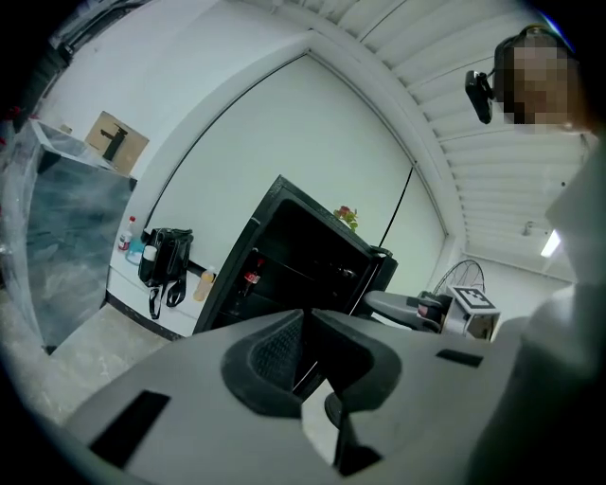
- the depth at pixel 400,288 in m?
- 1.68m
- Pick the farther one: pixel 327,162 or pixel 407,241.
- Pixel 407,241
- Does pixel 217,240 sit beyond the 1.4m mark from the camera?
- No
